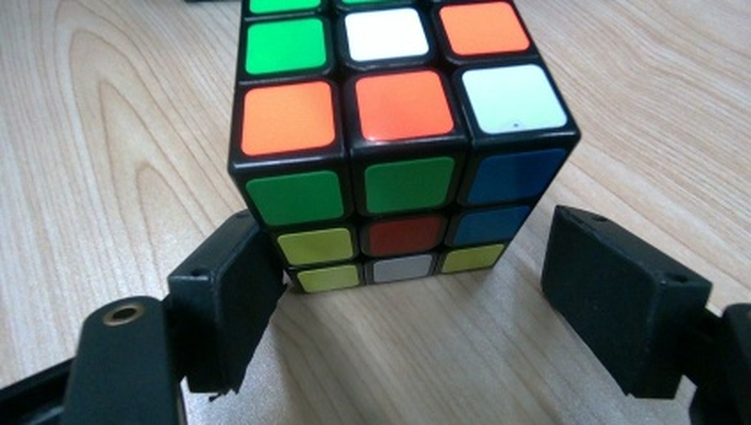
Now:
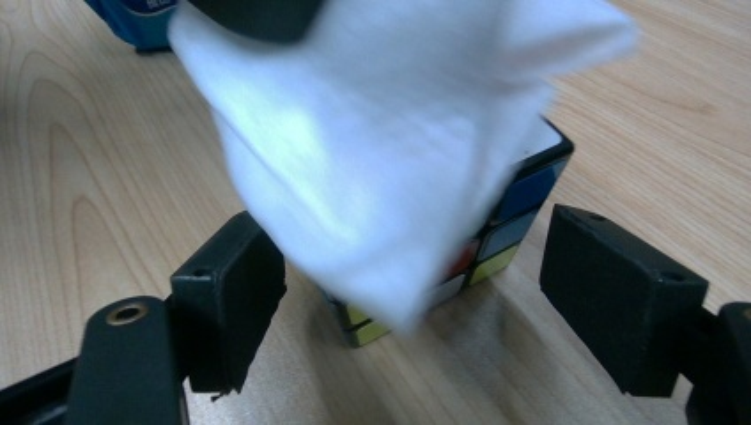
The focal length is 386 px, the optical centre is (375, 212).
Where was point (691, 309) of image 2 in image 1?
on the gripper
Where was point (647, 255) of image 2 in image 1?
on the gripper
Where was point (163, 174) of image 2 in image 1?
hidden
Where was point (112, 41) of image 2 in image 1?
out of view
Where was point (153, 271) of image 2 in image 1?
hidden
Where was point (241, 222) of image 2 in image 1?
on the gripper
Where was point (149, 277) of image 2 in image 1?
hidden
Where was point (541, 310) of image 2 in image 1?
hidden
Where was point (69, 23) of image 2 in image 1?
out of view
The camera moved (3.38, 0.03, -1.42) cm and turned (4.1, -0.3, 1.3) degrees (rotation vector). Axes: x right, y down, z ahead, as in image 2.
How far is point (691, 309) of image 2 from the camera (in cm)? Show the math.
Match in image 1: it moves with the camera, so can't triangulate
Estimated depth ≈ 6.2 cm
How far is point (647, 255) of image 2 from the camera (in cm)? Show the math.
Match in image 1: it moves with the camera, so can't triangulate
Estimated depth ≈ 6.8 cm
